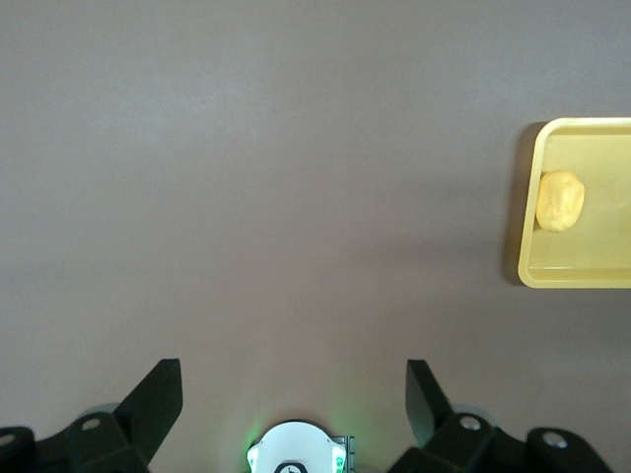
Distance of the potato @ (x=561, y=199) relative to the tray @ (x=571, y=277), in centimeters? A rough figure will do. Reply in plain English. The vector from the tray @ (x=571, y=277) to the potato @ (x=561, y=199) has a length of 14 cm.
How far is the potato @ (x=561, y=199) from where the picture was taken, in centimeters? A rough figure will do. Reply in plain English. In camera coordinates, the potato @ (x=561, y=199) has a depth of 56 cm.
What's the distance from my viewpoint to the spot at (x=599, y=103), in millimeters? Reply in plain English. The spot at (x=599, y=103) appears at a camera distance of 558 mm.
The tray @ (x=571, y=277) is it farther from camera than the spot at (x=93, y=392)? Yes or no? No.
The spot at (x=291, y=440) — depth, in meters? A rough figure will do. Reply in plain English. Along the camera's viewing axis, the spot at (x=291, y=440) is 0.71 m out.
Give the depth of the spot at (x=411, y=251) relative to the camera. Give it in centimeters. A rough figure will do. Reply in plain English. The z-distance from the camera to the spot at (x=411, y=251) is 63 cm.
